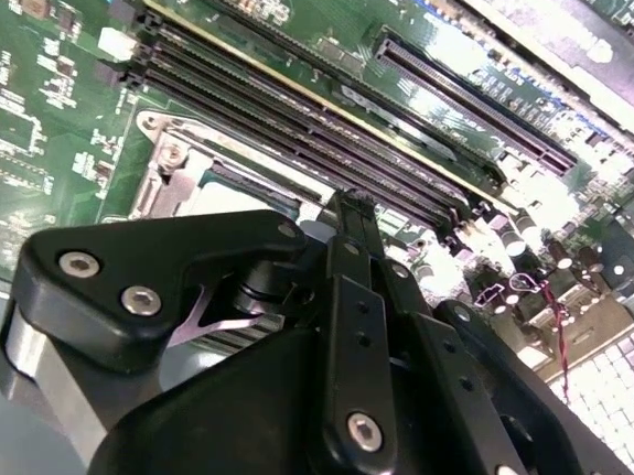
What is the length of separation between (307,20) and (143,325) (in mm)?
117

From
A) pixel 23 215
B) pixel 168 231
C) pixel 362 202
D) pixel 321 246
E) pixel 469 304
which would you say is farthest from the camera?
pixel 469 304

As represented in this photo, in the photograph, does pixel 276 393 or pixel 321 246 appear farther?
pixel 321 246

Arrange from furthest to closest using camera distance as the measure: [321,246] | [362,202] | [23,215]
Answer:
[23,215], [362,202], [321,246]

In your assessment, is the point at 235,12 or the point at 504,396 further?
the point at 235,12

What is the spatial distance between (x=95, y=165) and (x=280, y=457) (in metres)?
0.155

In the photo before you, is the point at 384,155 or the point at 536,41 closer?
the point at 536,41

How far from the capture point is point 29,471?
26.8 cm

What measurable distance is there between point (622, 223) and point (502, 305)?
0.062 m

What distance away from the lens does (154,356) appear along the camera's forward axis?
2.85 inches

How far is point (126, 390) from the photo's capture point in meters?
0.069

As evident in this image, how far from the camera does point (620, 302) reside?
0.192m

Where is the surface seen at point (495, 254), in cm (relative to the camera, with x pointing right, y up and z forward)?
(8.4, -0.8, 20.6)

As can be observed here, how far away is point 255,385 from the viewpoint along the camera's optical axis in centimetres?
7.1

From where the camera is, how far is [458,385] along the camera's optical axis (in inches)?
3.19

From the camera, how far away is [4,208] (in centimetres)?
18.9

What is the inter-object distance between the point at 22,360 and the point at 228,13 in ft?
0.370

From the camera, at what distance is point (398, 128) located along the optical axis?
144mm

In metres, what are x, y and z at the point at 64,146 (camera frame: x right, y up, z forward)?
(-0.100, 0.036, 0.171)

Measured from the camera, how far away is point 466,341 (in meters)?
0.112

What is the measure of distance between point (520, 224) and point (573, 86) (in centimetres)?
11.1

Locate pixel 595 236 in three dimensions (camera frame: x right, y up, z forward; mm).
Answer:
(128, 0, 200)

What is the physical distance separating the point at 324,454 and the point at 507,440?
0.035 meters
